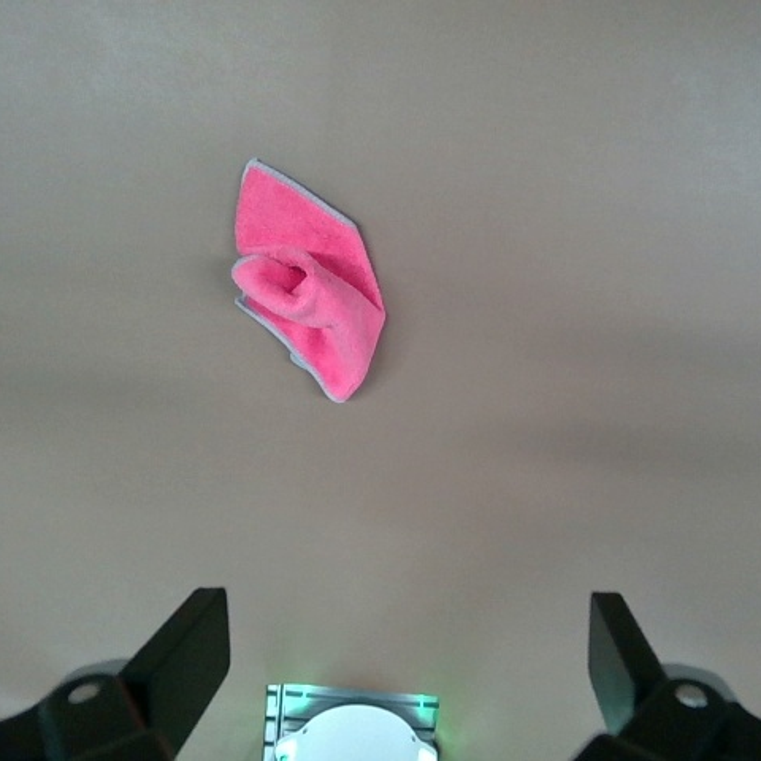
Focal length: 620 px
Could you tell me whether the pink towel would fit into a gap 0.11 m wide?
A) No B) Yes
Answer:
A
